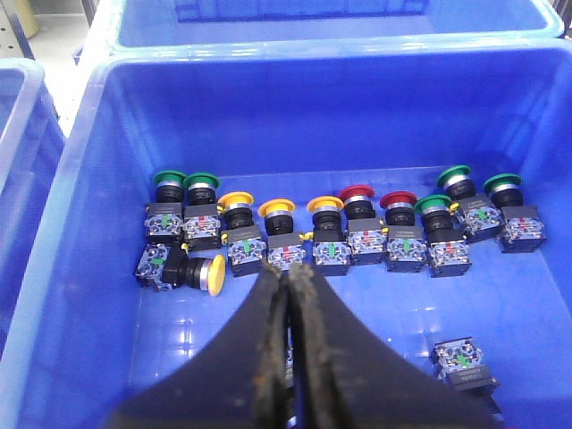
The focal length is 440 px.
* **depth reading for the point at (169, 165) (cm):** 47
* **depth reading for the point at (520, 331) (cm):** 40
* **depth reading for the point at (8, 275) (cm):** 29
